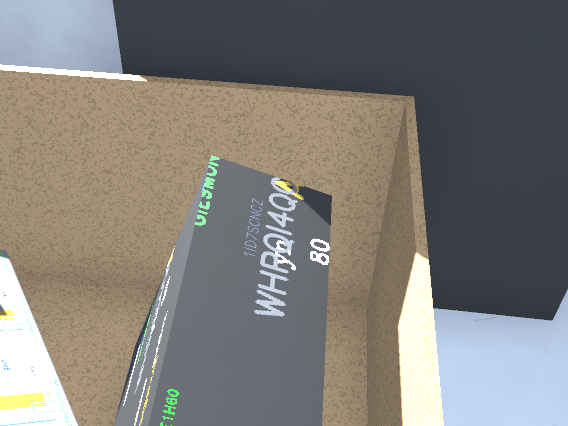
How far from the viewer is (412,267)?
0.295 m

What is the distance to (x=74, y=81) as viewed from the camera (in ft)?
1.220

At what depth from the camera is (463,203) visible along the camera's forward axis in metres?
0.418

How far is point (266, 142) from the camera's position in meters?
0.390

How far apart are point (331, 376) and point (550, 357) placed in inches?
5.66

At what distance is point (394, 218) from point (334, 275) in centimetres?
10.2

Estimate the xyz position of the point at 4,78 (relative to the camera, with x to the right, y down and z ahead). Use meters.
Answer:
(-0.144, -0.069, 0.374)

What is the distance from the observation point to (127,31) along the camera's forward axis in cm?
36.4

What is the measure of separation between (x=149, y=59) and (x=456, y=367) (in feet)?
0.862

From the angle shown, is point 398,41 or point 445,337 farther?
point 445,337

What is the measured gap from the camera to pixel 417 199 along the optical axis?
31.2 centimetres

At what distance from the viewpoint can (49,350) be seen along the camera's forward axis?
0.448 meters

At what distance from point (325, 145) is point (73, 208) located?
6.30 inches

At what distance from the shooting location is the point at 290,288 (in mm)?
287

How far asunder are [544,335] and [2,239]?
35.7 cm

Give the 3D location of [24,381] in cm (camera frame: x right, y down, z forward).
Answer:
(-10.2, 6.6, 28.6)

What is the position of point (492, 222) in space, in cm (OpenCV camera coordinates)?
(12.4, 0.6, 42.6)

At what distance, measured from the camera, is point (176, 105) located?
37.7 centimetres

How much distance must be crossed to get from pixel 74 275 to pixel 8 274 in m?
0.113
